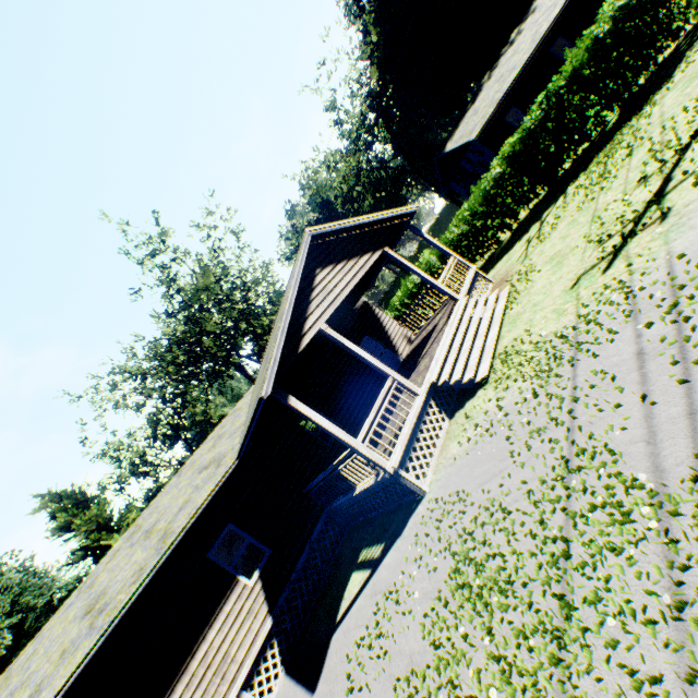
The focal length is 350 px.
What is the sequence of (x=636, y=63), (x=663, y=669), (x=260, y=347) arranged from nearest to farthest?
(x=663, y=669), (x=636, y=63), (x=260, y=347)

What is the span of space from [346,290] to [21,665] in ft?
48.1

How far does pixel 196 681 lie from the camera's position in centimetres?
873

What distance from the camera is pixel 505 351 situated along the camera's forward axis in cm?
905

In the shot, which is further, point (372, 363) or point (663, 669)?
point (372, 363)

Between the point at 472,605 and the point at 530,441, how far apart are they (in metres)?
2.67

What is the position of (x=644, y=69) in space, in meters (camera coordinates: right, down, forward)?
(9.78, -9.27, 11.57)

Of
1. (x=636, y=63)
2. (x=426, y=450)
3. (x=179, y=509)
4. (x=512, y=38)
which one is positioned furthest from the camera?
(x=512, y=38)

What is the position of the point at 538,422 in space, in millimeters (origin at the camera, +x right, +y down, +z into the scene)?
(3298, 1283, 6082)

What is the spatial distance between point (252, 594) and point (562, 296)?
11.6 metres

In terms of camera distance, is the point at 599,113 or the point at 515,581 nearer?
the point at 515,581

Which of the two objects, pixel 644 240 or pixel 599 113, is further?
pixel 599 113

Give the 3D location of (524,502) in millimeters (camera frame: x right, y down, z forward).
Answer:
(2614, 2288, 5211)

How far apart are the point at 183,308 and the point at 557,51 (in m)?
36.6

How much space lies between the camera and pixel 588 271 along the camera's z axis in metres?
7.79

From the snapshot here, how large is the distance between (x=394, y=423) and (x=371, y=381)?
5024 millimetres

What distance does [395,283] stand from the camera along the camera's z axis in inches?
2955

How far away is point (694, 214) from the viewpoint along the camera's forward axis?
5699 mm

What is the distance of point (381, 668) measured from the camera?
5.88m

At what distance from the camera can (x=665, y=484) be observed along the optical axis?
3.51 metres

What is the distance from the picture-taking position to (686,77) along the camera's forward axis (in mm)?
9398

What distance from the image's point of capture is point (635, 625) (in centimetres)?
306

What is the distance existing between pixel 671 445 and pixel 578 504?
48.5 inches
